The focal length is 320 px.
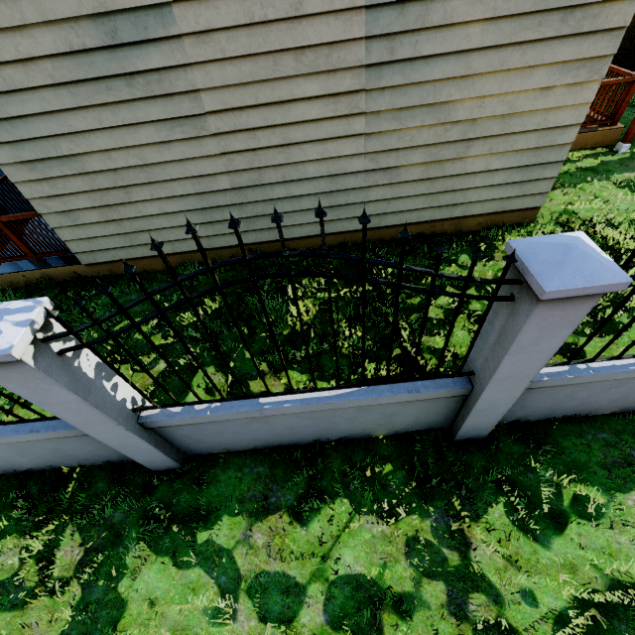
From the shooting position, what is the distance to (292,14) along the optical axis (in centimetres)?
337

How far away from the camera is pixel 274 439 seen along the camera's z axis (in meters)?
3.37

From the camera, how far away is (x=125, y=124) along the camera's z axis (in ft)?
13.3

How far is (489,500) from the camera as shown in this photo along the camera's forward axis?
9.75ft

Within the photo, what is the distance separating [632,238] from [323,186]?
492 centimetres

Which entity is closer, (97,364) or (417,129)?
(97,364)

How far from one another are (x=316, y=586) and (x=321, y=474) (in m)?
0.90

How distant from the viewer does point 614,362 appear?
271 centimetres

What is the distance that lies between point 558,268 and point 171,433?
3334 mm

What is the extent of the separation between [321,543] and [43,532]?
9.20 ft

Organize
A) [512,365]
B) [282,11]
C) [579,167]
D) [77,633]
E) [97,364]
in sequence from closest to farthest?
[512,365] → [97,364] → [77,633] → [282,11] → [579,167]

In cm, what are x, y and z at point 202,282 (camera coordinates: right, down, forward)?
(-195, -60, 539)

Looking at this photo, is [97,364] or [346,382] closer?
[97,364]

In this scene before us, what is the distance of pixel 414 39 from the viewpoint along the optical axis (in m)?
3.59

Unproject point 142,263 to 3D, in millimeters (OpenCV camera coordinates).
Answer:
(-3165, -977, 5738)

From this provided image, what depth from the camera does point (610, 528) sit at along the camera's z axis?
277 centimetres

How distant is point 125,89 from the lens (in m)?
3.78

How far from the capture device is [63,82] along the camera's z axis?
370 cm

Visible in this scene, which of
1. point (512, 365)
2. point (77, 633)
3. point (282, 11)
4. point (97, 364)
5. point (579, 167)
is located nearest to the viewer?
point (512, 365)

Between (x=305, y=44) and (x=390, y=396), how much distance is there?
3.91 metres

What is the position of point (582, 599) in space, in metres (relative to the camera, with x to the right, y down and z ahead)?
(2.11, 2.25, 2.53)

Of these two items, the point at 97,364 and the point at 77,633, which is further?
the point at 77,633

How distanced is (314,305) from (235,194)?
6.80 ft
